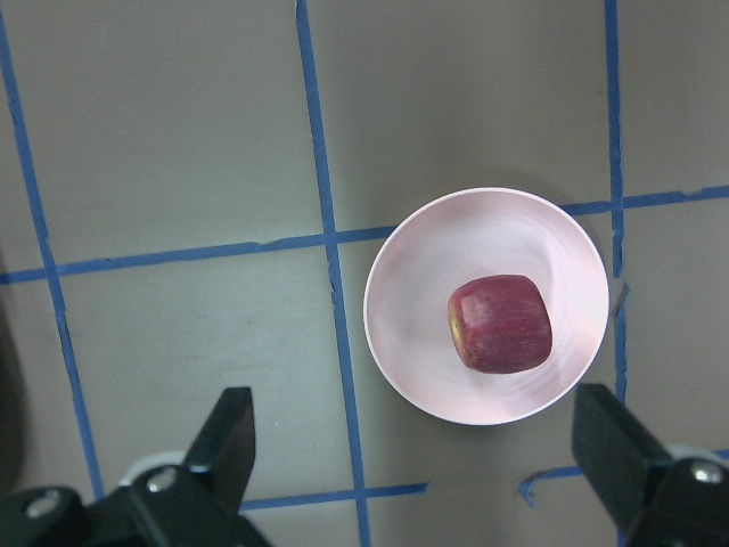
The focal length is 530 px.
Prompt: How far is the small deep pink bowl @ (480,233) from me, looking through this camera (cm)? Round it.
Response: 44 cm.

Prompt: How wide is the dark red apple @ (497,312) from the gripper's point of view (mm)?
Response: 70 mm.

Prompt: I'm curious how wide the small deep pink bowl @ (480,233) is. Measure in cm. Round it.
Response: 20 cm.

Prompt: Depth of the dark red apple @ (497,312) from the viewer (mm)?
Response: 380 mm.

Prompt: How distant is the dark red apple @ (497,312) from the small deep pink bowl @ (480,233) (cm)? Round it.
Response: 8 cm.

